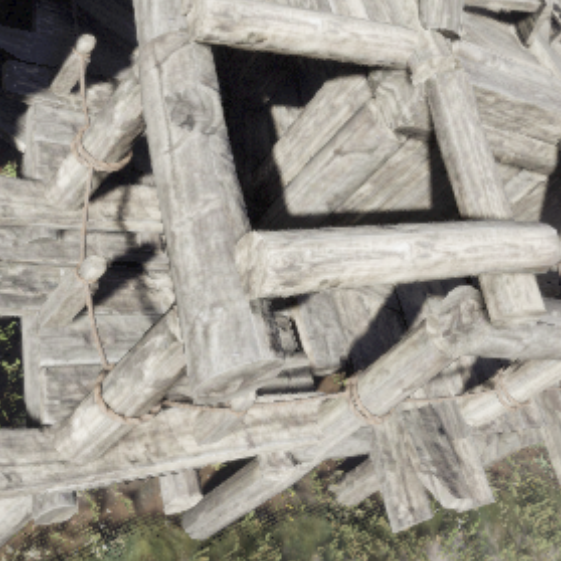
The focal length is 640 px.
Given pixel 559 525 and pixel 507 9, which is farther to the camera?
pixel 559 525

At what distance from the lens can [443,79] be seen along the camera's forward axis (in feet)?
18.8

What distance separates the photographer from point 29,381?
19.6 feet

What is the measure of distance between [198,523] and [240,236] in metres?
4.94

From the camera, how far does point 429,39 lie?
18.9 ft

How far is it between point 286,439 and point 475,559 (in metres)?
5.49

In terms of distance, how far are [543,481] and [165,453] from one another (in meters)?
8.89

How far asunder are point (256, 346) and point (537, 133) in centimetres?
459

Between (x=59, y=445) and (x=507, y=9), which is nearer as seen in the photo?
(x=59, y=445)

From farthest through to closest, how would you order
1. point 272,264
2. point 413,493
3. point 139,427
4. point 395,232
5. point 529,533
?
point 529,533, point 413,493, point 139,427, point 395,232, point 272,264

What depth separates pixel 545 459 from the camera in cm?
1269

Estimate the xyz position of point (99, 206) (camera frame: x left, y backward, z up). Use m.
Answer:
(1.79, -6.78, 0.80)

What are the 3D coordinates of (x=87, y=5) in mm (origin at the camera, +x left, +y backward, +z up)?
(2380, -8003, 3475)

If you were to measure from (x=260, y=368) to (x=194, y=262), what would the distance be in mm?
815

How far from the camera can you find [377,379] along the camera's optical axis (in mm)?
6031

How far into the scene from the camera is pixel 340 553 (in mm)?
9118

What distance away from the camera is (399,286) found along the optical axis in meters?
8.43

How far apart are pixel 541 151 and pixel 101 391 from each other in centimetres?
525

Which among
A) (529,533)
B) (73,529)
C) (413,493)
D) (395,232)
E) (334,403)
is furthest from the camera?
(529,533)

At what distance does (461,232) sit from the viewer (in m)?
4.53

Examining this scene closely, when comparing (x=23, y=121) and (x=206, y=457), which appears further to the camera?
(x=23, y=121)

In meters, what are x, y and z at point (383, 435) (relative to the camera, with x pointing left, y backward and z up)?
(-1.15, -7.14, -1.62)

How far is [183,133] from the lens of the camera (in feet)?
15.5
